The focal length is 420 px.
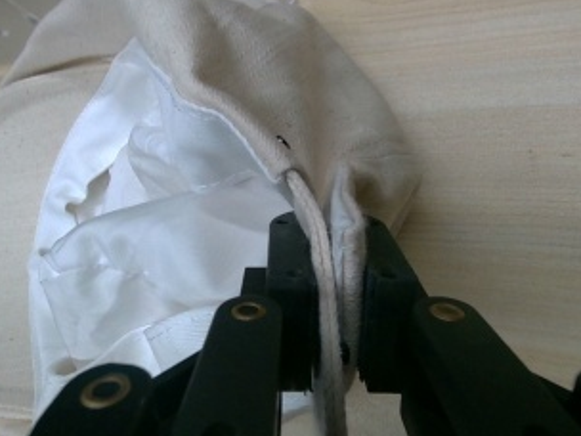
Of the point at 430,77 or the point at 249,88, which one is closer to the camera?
the point at 249,88

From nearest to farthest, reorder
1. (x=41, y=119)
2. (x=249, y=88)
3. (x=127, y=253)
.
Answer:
1. (x=249, y=88)
2. (x=127, y=253)
3. (x=41, y=119)

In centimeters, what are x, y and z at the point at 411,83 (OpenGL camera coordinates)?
(4.8, 5.4, -16.5)

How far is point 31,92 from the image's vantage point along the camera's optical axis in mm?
224

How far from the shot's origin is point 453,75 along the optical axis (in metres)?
0.159

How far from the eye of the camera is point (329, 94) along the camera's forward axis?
0.137 m

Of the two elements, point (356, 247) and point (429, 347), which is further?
point (356, 247)

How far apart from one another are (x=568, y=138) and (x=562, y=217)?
0.027m

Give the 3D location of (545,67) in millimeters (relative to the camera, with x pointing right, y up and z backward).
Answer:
(89, 53, -145)

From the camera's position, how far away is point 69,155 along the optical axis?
214 mm

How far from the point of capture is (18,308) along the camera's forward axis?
0.757 feet

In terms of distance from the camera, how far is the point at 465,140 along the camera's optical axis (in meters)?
0.153

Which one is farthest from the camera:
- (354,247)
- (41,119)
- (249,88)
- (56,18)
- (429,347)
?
(41,119)

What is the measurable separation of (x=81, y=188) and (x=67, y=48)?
7.2cm

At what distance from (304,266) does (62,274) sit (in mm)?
147

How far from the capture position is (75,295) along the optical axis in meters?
0.182

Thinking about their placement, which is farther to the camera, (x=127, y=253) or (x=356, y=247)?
(x=127, y=253)

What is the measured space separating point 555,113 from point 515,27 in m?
0.037

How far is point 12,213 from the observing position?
0.768ft

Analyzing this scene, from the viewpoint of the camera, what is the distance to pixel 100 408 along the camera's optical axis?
2.08 inches

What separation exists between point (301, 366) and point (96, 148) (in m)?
0.176

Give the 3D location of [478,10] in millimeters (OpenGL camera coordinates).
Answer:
(72, 79, -158)

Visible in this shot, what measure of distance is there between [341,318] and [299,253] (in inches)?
0.61
